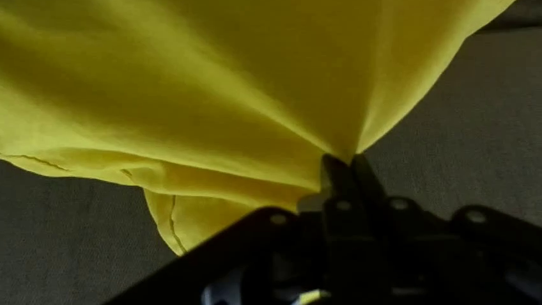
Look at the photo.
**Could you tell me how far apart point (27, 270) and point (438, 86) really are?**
Approx. 538 mm

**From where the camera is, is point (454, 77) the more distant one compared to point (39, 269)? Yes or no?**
Yes

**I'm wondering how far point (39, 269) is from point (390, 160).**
Approx. 409 mm

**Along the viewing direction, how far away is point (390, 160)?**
Approx. 558 mm

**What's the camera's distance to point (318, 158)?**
Approx. 171 mm

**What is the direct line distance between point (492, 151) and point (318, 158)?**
Approx. 467 mm

